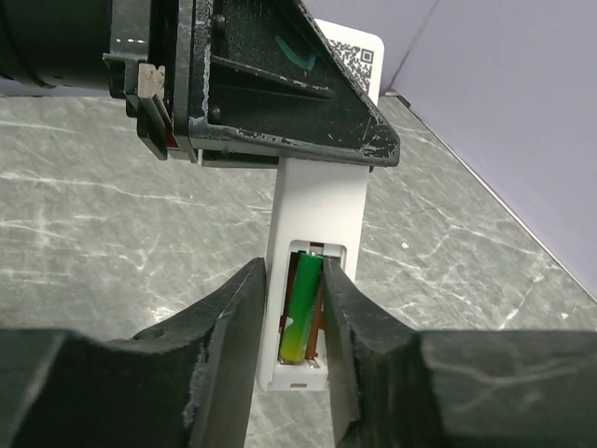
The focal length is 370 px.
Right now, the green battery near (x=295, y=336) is 0.027 m from the gripper tips.
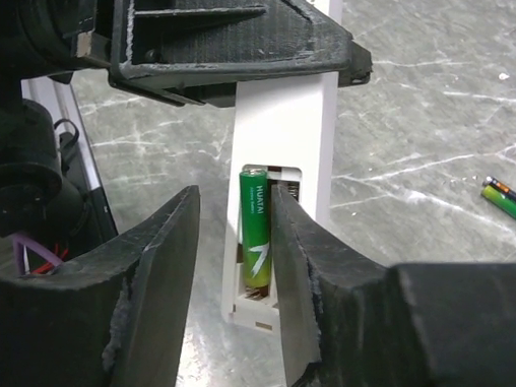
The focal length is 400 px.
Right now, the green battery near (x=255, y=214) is 0.011 m from the gripper tips.
